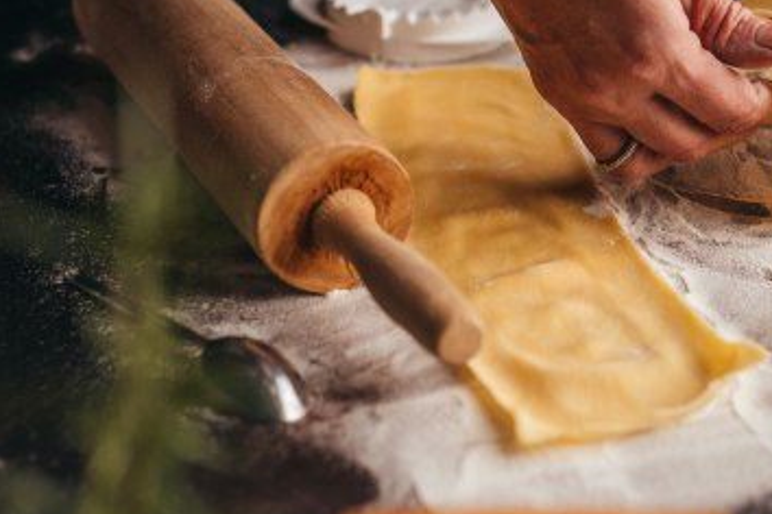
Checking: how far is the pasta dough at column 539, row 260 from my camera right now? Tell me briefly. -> 1.031 m, roughly.
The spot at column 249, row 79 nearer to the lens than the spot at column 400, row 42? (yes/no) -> Yes
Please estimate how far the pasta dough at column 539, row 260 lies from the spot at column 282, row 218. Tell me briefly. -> Roughly 0.120 m.
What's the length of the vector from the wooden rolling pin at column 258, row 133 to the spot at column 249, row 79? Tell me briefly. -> Just about 0.046 m.
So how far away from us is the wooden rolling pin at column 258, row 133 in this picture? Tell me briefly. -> Roughly 0.996 m from the viewpoint.
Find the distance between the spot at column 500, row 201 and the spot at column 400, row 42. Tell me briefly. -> Looks like 0.175 m.
